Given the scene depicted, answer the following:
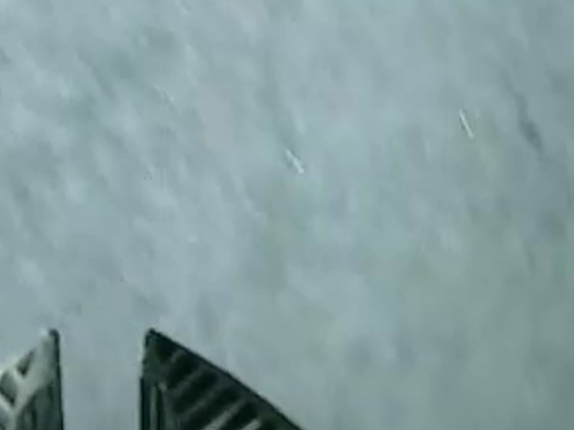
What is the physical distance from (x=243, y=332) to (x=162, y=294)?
0.023 metres

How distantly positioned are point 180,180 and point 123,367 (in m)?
0.050

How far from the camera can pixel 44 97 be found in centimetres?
21.7

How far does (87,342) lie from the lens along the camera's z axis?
211 millimetres

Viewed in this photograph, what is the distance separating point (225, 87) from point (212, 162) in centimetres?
2.1

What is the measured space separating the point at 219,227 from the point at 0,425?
12.4 cm

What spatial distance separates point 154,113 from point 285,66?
0.040m

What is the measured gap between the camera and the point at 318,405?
0.765 feet

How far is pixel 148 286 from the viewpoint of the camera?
22.0 cm

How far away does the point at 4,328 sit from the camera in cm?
20.4

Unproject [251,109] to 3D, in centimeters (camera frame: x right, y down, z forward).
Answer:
(-1.0, -2.8, 23.9)

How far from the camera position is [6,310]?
0.672 feet

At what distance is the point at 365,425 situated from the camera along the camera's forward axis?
238mm

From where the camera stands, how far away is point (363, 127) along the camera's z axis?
0.827 feet

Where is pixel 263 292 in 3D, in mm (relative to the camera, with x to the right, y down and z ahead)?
(-6, 20, 232)

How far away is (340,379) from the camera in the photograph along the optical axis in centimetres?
23.7

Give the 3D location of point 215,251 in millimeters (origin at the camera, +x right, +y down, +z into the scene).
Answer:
(-18, 9, 229)
